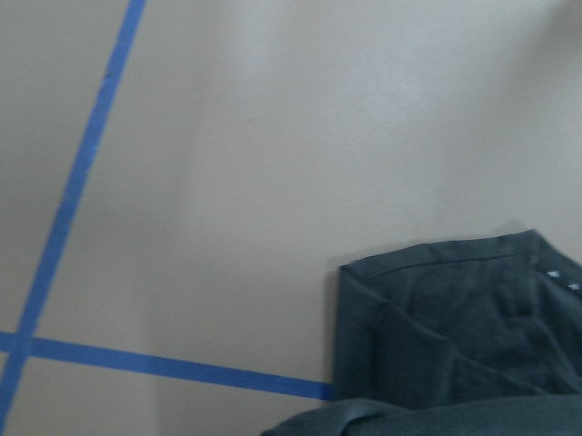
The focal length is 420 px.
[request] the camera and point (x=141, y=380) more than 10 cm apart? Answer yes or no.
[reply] Yes
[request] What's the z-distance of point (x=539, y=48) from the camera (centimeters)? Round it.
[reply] Roughly 37 cm
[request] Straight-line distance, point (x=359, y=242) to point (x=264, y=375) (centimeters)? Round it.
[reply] Roughly 11 cm
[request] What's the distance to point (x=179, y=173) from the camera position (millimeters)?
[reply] Roughly 265 mm
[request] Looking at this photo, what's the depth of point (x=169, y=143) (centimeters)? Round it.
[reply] Roughly 27 cm
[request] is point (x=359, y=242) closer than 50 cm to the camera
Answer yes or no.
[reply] Yes
